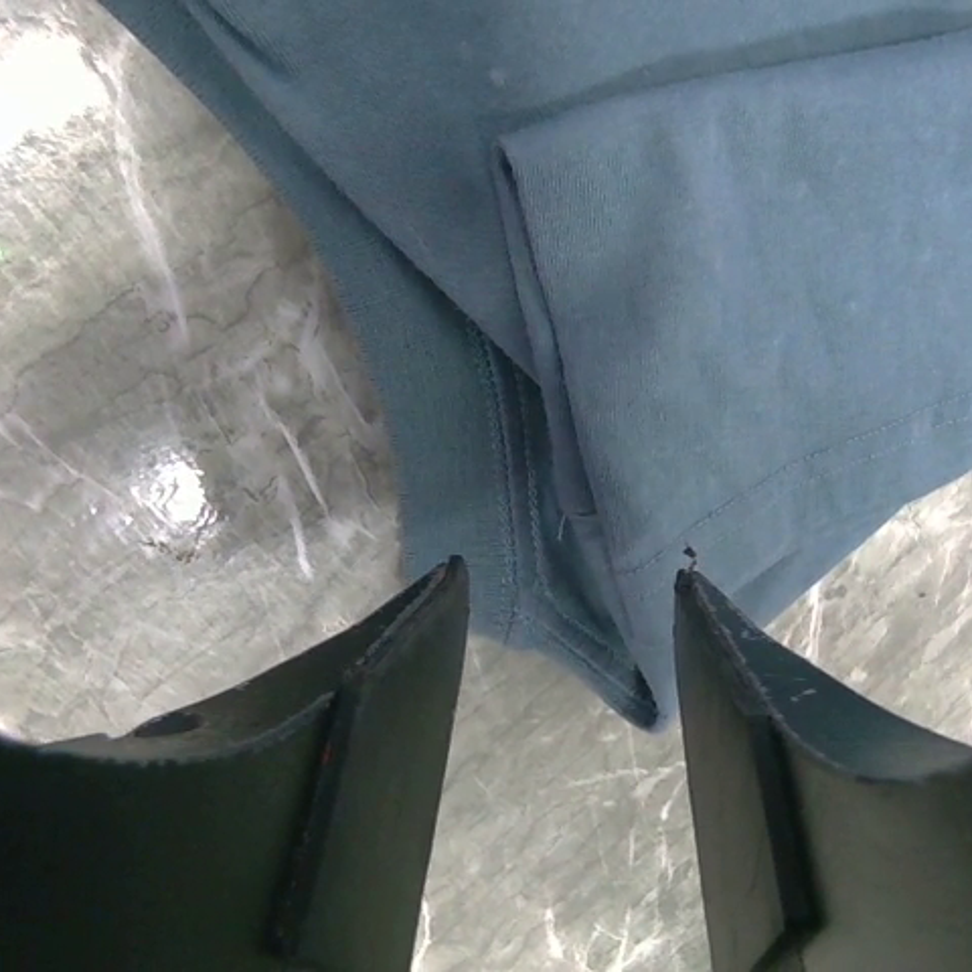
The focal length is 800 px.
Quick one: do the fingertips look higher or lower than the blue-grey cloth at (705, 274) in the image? Lower
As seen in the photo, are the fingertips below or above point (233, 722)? Above
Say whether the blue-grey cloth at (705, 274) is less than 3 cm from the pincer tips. No
